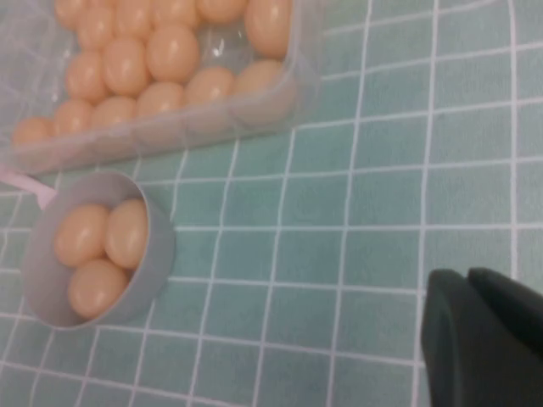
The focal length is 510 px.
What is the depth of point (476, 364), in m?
0.074
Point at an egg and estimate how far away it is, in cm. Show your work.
Location: (98, 283)
Opposite edges: (73, 308), (115, 266)
Size in pixels = sqrt((115 - 73)**2 + (308 - 266)**2) = 59 px
True size ~ 4.1 cm
Depth = focal length * true size / size in pixels = 510 * 4.1 / 59 = 35.4 cm
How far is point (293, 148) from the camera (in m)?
0.373
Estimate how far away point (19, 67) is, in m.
0.505
